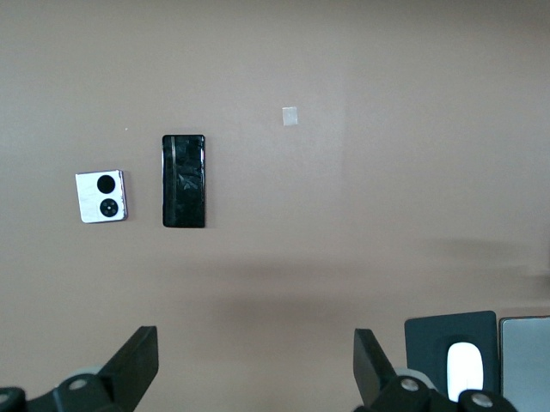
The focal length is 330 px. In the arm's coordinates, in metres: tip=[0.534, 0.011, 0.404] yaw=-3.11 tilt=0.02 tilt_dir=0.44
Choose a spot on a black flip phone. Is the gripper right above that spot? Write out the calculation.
Black flip phone: at (184, 202)
Spot straight below the gripper: (276, 222)
Error right in the image: about -0.156 m
Error up in the image: about 0.039 m
Image right, in the arm's axes = (cos(yaw), sin(yaw)) = (cos(-3.11), sin(-3.11)) = (-1.000, -0.032)
Image up, in the arm's axes = (-sin(yaw), cos(yaw)) = (0.032, -1.000)
Move = error right * image right + error up * image up = -0.156 * (-1.000, -0.032) + 0.039 * (0.032, -1.000) = (0.157, -0.034) m
New position = tip + move = (0.534, 0.011) + (0.157, -0.034) = (0.691, -0.023) m
Distance to move = sqrt(0.157^2 + (-0.034)^2) = 0.161 m
Lined up (within 0.02 m)? 0.161 >= 0.02, so no
